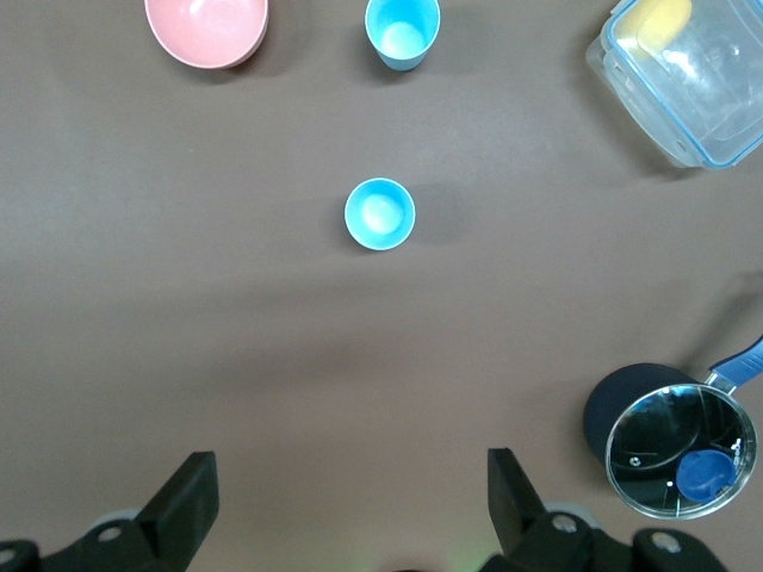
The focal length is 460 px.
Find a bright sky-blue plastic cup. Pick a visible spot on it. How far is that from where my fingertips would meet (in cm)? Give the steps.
Where the fingertips would meet: at (354, 455), depth ≈ 16.4 cm
Bright sky-blue plastic cup: at (401, 26), depth ≈ 53.1 cm
Forward = object depth − fingertip depth = 53.1 − 16.4 = 36.7 cm
Right of the fingertips ≈ 3.0 cm
Down from the fingertips ≈ -36.3 cm
Total distance = √(forward² + right² + down²) = √(36.7² + 3.0² + (-36.3)²) = 51.7 cm
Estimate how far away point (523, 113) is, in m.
0.548
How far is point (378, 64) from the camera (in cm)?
54.7
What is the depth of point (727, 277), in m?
0.571
